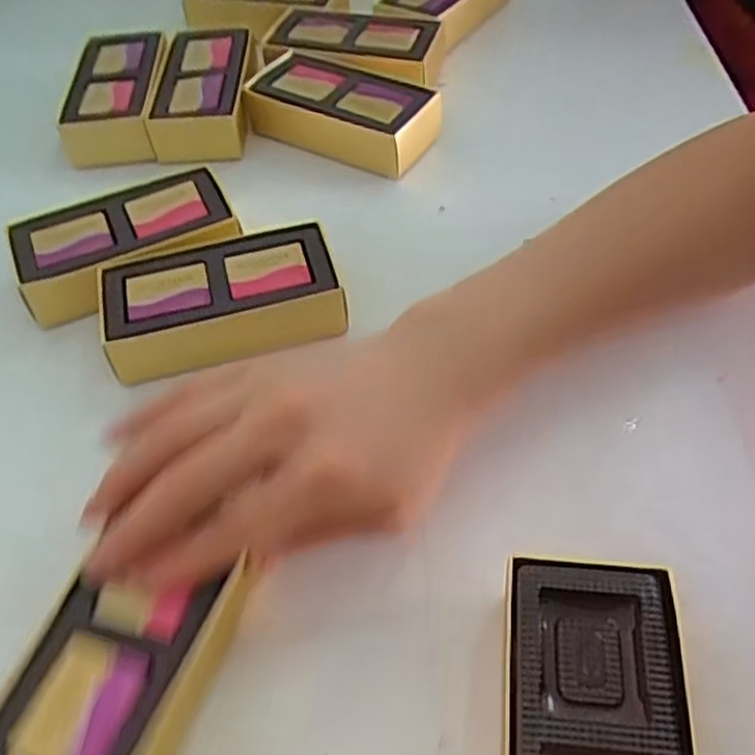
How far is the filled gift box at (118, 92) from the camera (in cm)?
50.4
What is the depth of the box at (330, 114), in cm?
48.4
